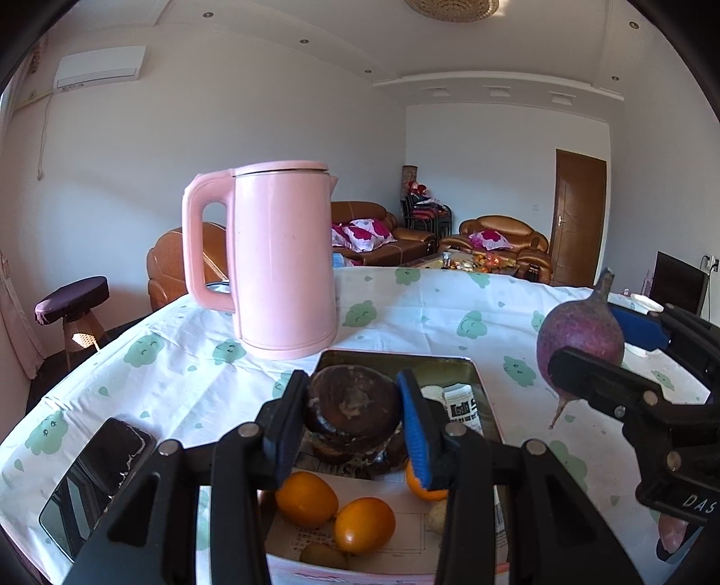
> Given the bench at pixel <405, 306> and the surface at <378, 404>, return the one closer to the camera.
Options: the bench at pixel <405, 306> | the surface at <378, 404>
the surface at <378, 404>
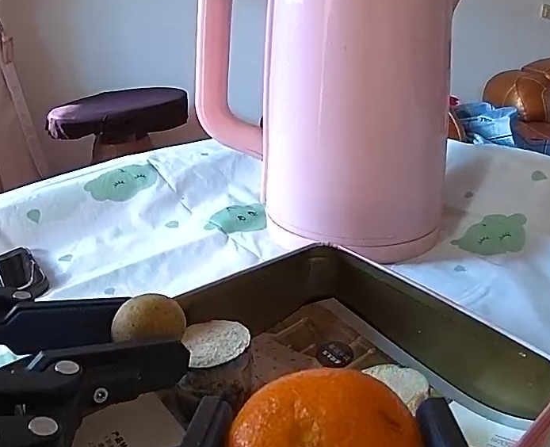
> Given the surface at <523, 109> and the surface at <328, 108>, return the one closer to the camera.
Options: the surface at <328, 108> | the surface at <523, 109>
the surface at <328, 108>
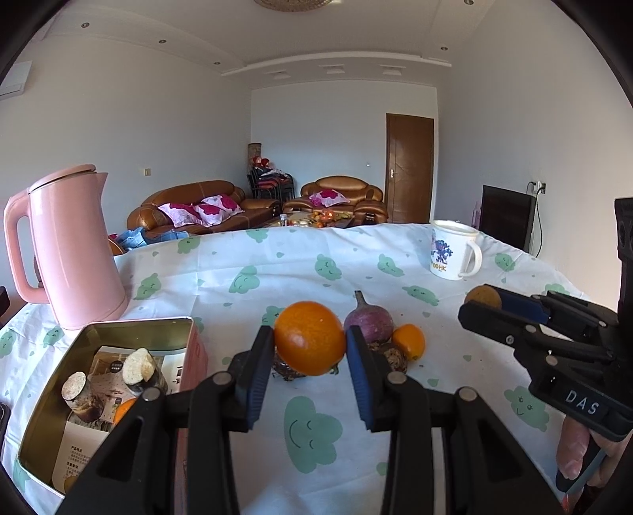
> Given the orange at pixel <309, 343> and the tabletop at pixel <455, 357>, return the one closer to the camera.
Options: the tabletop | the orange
the orange
